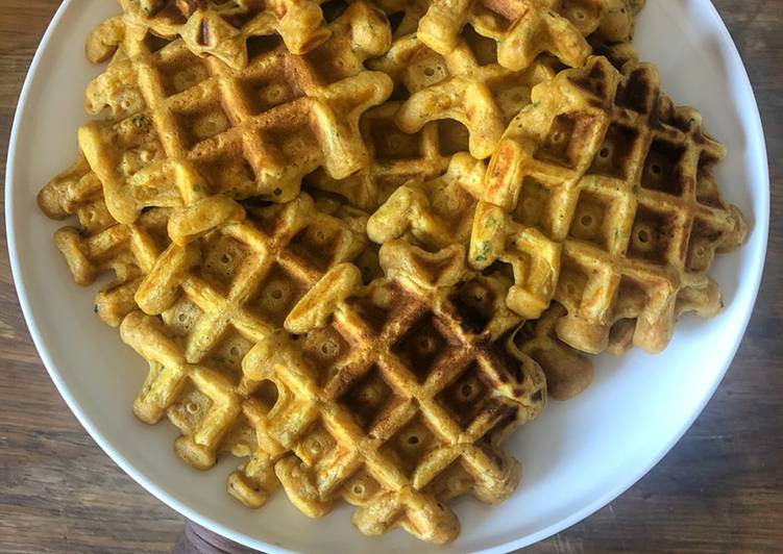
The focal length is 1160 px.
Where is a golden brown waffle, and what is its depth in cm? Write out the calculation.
Position in the image: (393, 394)
Edges: (249, 503), (503, 303)
Span in pixels = √((503 − 249)² + (503 − 303)²) = 323 px
Actual span ≈ 11.0 cm
Depth = focal length × actual span / span in pixels = 1160 × 11.0 / 323 = 39.5 cm
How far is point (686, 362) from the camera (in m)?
0.41
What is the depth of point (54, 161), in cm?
41.8
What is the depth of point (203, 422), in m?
0.41
